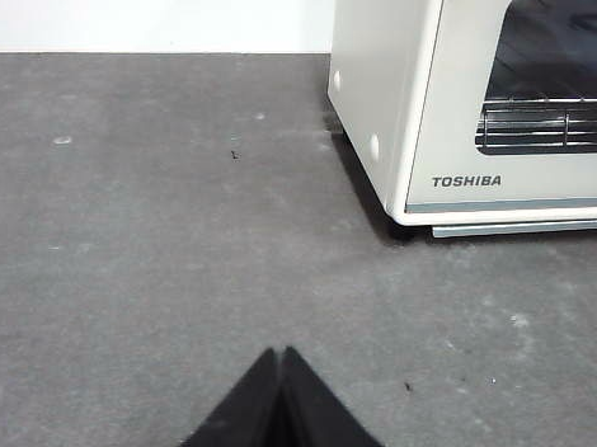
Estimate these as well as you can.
### I'm trying to figure out if pixel [175, 337] or pixel [87, 249] is closer to the camera. Which?
A: pixel [87, 249]
B: pixel [175, 337]
B

### what depth is pixel [492, 222] at
A: 35.6 cm
B: 128.6 cm
C: 67.7 cm
D: 244.4 cm
A

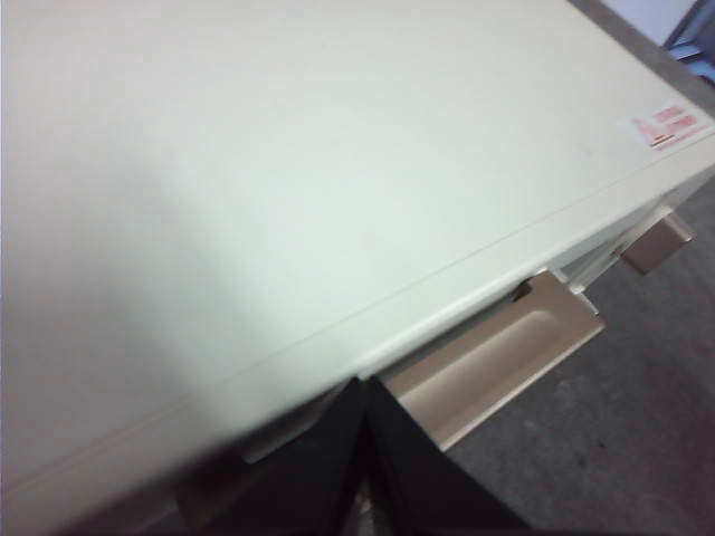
### I'm trying to figure out if pixel [84, 222] or pixel [181, 53] is closer to the camera. Which?
A: pixel [84, 222]
B: pixel [181, 53]
A

### what depth is pixel [135, 38] at
A: 17.3 cm
B: 6.8 cm
C: 10.9 cm
D: 4.3 cm
A

